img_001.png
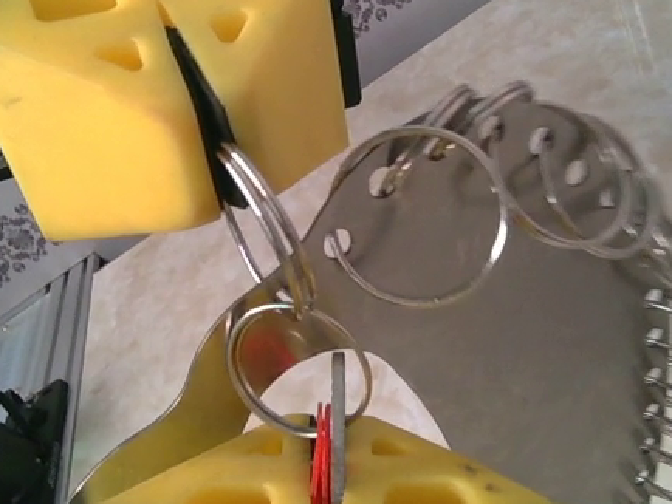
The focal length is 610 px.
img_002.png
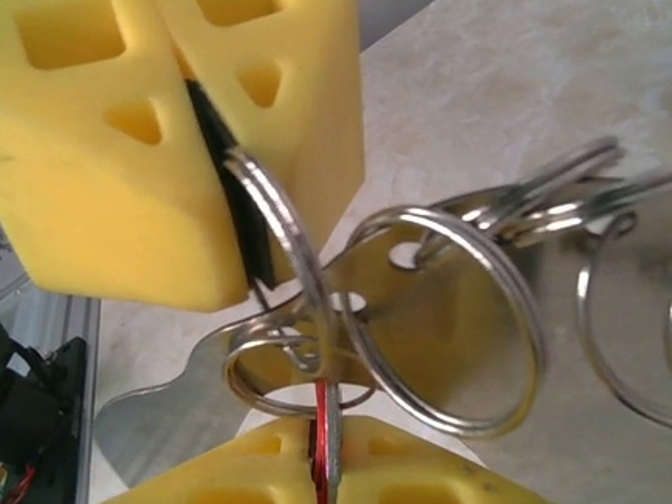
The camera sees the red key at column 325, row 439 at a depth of 77 mm.
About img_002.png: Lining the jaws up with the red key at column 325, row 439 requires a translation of 1 mm to the left and 14 mm up.
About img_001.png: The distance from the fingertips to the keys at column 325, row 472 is 22 mm.
